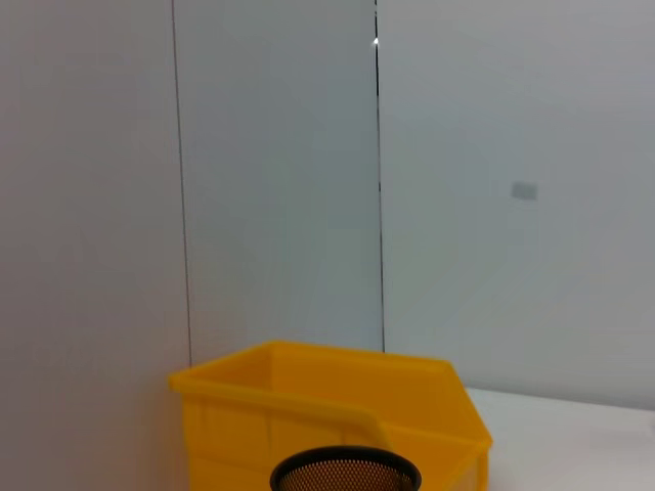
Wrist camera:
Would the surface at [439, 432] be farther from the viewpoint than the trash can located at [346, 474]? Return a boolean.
True
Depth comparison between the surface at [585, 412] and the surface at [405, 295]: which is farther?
The surface at [405, 295]
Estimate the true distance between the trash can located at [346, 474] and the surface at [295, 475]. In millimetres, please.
Roughly 32 millimeters
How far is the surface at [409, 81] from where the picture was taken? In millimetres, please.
Roughly 843 millimeters
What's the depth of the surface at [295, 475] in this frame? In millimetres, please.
Roughly 372 millimeters
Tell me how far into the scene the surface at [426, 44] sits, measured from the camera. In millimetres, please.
Roughly 829 millimeters
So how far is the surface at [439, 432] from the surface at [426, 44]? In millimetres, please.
Roughly 527 millimeters
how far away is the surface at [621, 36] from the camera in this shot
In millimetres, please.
Roughly 727 millimeters
